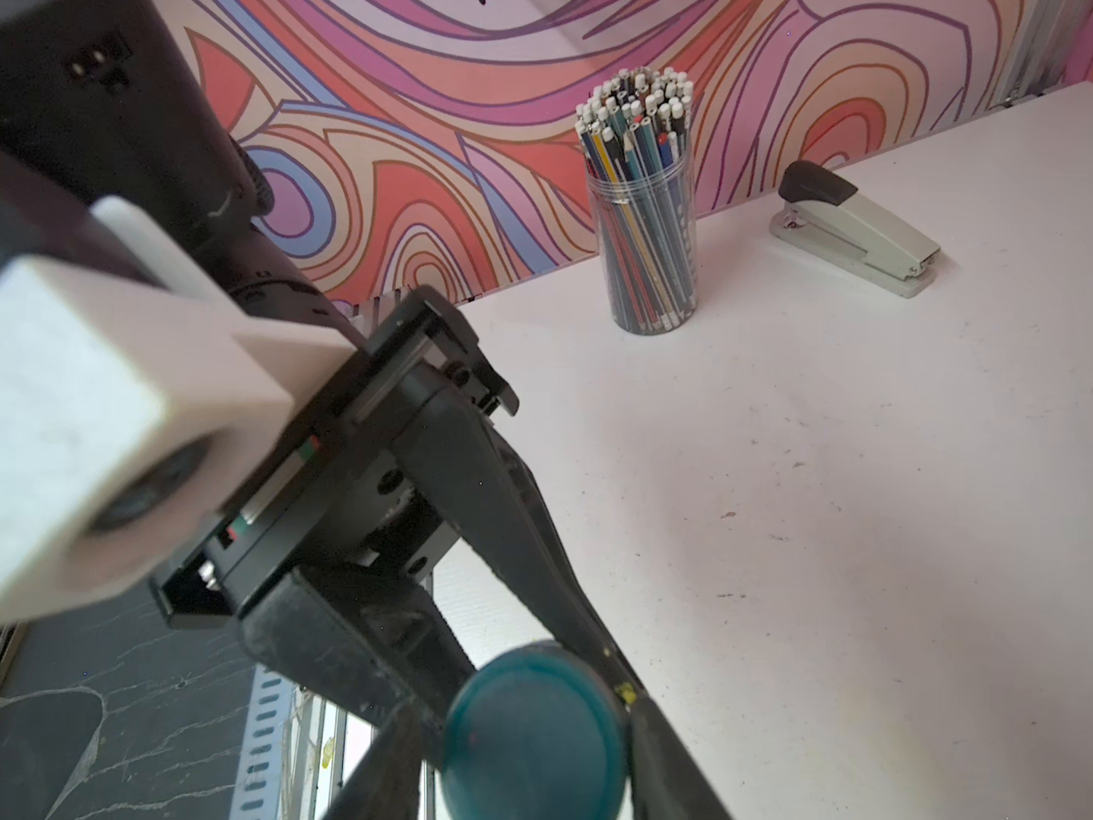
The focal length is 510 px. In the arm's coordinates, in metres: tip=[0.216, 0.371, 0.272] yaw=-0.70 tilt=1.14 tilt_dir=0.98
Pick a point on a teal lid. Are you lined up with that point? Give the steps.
Teal lid: pixel (533, 763)
Where the gripper would land if it went straight down: (530, 728)
Offset right in the picture ≈ 0.002 m
Offset up in the picture ≈ -0.007 m
Picture right, in the arm's axes = (cos(yaw), sin(yaw)) = (cos(-0.70), sin(-0.70)) = (0.765, -0.644)
Picture up, in the arm's axes = (-sin(yaw), cos(yaw)) = (0.644, 0.765)
Move = offset right × picture right + offset up × picture up = 0.002 × (0.765, -0.644) + (-0.007) × (0.644, 0.765) = (-0.003, -0.007) m
New position = tip + move = (0.216, 0.371) + (-0.003, -0.007) = (0.213, 0.364) m
Distance to move = √((-0.003)² + (-0.007)²) = 0.008 m
Lined up (within 0.02 m)? 0.008 < 0.02, so yes
